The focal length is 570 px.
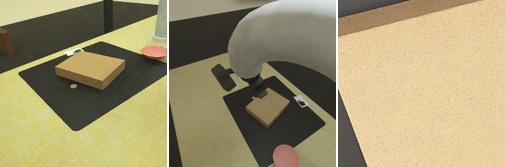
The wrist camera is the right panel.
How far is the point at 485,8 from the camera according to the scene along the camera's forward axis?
15.58 inches

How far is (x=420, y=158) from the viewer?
1.468ft

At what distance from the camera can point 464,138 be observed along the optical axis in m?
0.444

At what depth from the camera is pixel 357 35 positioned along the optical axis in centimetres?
39.4
